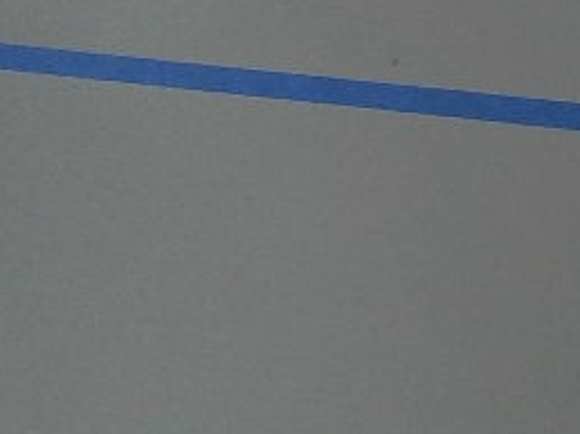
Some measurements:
[request] Estimate the camera's range to the point at <77, 5>. Tell me briefly.
[reply] It's 41.2 centimetres away.
[request] Work out how far the point at <239, 34> is from the point at <522, 408>. Tell me briefly.
[reply] About 17.4 centimetres, straight-line.
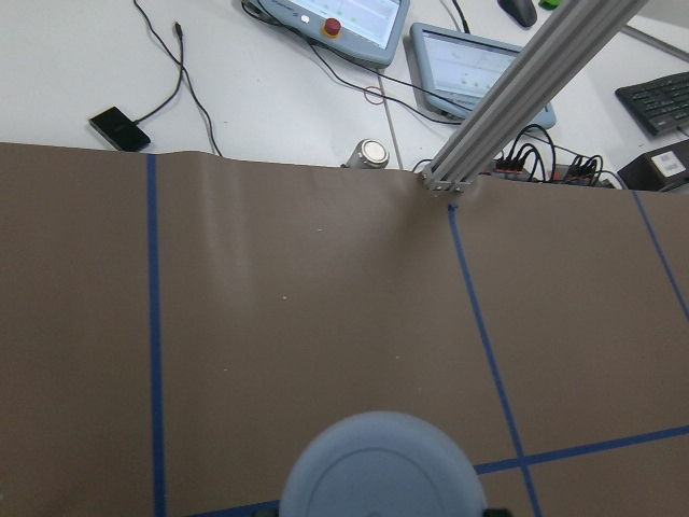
[request] Estimate the camera's range to the point at <205, 140>. Tell me briefly.
[reply] It's 75.3 centimetres away.
[request] Work out how far the point at <45, 219> is from the point at <233, 379>. Tell me briefly.
[reply] About 25.9 centimetres, straight-line.
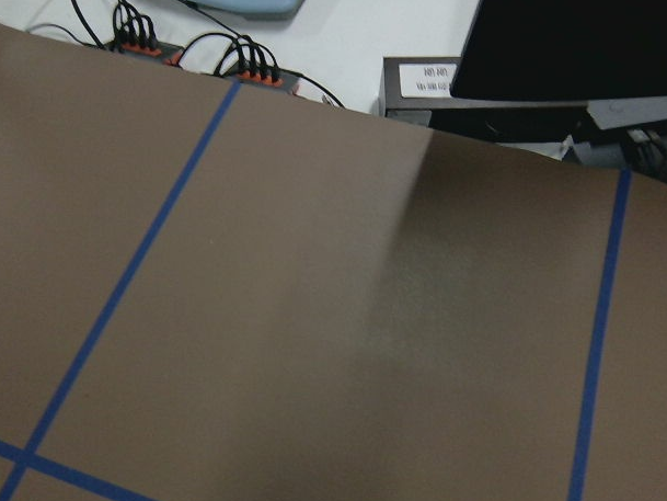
[request] Estimate the camera's range to the point at <365, 353>. Tell me briefly.
[reply] It's 41.2 centimetres away.
[request] Work out how far the point at <1, 400> is from the point at <581, 345>. Tell me briefly.
[reply] About 46.8 centimetres, straight-line.
